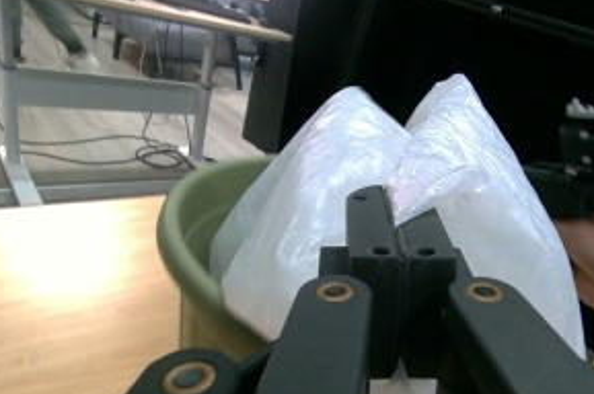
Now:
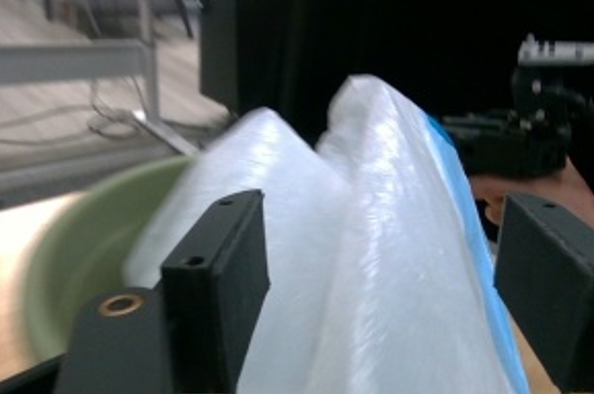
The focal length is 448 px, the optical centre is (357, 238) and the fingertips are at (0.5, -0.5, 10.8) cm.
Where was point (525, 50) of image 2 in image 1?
[572, 106]
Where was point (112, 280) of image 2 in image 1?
[201, 252]
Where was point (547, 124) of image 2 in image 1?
[591, 172]
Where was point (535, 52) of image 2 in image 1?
[581, 108]
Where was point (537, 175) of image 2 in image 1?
[580, 216]
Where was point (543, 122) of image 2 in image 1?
[588, 168]
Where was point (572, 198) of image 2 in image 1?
out of view
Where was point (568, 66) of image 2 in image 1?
out of view
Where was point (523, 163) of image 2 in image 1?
[568, 203]
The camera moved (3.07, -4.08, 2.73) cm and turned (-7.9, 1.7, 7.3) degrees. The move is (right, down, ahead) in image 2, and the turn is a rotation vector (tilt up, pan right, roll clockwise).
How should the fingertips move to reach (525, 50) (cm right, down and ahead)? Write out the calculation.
In image 1: (572, 106)
Lens distortion: small
Without the rotation = (572, 106) rotated by (7.9, -1.7, -7.3) degrees = (544, 11)
Disparity in y = 11 − 50 = -39 px
Pixels from centre = 11 − 238 = -227 px
Depth = (focal length × move down − pixels from centre × move ahead) ÷ disparity = (448 × (-4.08) − (-227) × 2.73) ÷ (-39) = (-1827.84 − (-619.71)) ÷ (-39) = -1208.13 ÷ (-39) = 31.0 cm
Right of the camera ≈ 11.7 cm
Down from the camera ≈ -13.2 cm
From the fingertips = (right, down, depth) − fingertips = (11.7, -13.2, 31.0) − (0.5, -0.5, 10.8) = (11.2, -12.7, 20.2) cm
If I closed now, would that point be between the fingertips? no
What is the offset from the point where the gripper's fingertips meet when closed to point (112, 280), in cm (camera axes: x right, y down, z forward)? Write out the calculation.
In image 1: (201, 252)
Lens distortion: small
Without the rotation = (201, 252) rotated by (7.9, -1.7, -7.3) degrees = (185, 211)
Disparity in x = 185 − 112 = 73 px
Pixels from centre = 185 − 357 = -172 px
Depth = (focal length × move right − pixels from centre × move ahead) ÷ disparity = (448 × 3.07 − (-172) × 2.73) ÷ 73 = (1375.36 − (-469.56)) ÷ 73 = 1844.92 ÷ 73 = 25.3 cm
Right of the camera ≈ -14.0 cm
Down from the camera ≈ 2.4 cm
From the fingertips = (right, down, depth) − fingertips = (-14.0, 2.4, 25.3) − (0.5, -0.5, 10.8) = (-14.5, 2.9, 14.5) cm
If I closed now, would that point be between the fingertips? no
